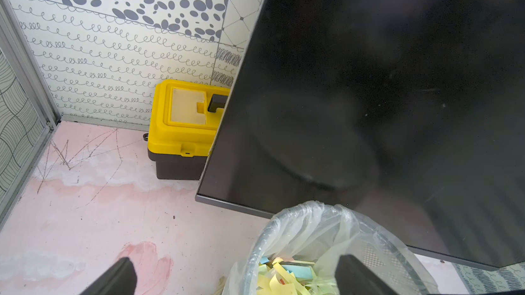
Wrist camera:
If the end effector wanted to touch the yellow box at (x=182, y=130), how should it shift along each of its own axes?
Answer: Left: 10.3 cm, down: 6.8 cm, forward: 31.2 cm.
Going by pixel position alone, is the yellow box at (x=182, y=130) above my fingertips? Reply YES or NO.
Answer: YES.
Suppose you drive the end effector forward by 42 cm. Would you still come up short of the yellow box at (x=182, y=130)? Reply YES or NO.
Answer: NO.
